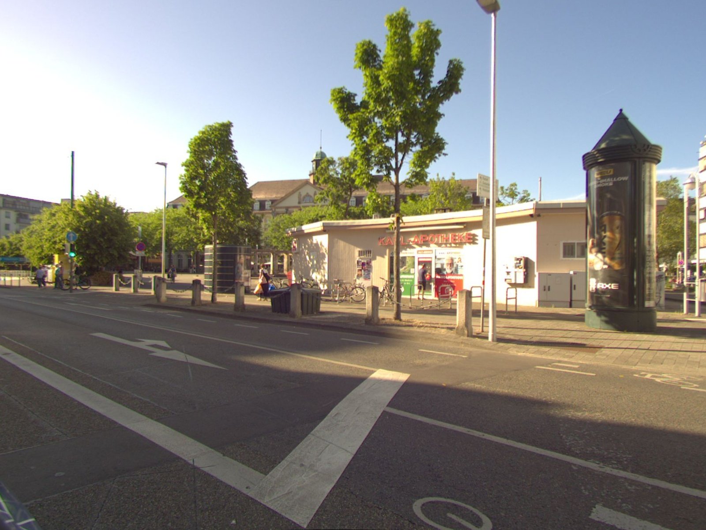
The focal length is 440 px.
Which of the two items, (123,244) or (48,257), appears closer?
(123,244)

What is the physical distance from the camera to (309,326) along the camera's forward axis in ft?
38.6

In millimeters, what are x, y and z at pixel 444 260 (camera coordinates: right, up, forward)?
(4387, 217, 21275)

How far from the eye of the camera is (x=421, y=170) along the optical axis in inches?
480

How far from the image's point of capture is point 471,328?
986cm

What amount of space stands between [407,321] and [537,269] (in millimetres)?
8509

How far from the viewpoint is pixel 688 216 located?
1528 centimetres

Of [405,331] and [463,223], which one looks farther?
[463,223]

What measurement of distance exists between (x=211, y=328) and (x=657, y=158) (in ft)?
37.6

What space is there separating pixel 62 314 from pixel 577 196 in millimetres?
17944

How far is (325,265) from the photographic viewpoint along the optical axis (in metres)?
24.9

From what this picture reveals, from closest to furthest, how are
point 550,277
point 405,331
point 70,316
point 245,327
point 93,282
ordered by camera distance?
point 405,331, point 245,327, point 70,316, point 550,277, point 93,282

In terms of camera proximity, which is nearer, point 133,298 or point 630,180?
point 630,180

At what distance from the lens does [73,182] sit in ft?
119

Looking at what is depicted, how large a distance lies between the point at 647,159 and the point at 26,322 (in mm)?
15557

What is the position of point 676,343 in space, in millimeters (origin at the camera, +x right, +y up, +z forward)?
(6348, -1495, 8864)

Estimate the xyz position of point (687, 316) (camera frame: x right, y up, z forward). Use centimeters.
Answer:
(1016, -151, 1372)

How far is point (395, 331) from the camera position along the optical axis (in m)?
10.4

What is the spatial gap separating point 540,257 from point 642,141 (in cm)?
735

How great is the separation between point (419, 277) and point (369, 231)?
400 centimetres

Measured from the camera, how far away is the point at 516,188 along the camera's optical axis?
4532cm

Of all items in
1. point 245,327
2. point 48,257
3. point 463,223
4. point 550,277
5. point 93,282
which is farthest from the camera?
point 48,257

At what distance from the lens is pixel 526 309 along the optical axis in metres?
15.3
